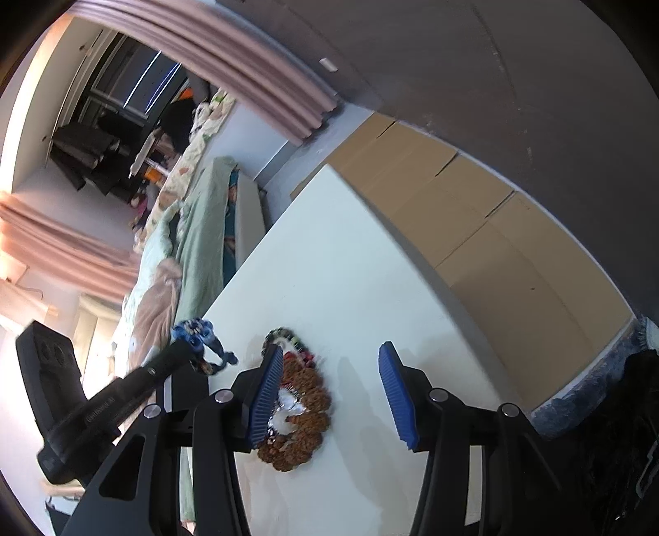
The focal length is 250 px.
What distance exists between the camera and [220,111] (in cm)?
127.7

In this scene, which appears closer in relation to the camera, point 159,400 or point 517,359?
point 159,400

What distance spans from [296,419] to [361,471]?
0.063 meters

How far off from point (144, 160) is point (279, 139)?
1074 millimetres

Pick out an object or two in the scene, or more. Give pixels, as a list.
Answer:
- brown seed-bead bracelet (308,414)

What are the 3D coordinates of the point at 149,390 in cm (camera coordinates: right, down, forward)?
(-12.8, 7.7, 13.5)

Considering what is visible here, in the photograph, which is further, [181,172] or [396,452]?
[181,172]

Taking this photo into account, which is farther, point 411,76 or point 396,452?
point 411,76

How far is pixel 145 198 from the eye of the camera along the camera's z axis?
2126 millimetres

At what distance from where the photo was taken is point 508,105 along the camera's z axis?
1.006 feet

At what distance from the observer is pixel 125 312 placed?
3.971 feet

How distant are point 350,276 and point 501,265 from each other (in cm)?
49.8

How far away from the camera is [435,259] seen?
0.644 meters

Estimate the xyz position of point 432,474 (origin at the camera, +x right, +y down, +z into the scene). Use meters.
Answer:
(0.026, 0.049, 0.047)

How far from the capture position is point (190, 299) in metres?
0.590

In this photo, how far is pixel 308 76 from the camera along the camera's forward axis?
4.020 ft

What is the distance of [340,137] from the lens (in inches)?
50.97

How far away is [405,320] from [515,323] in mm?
464
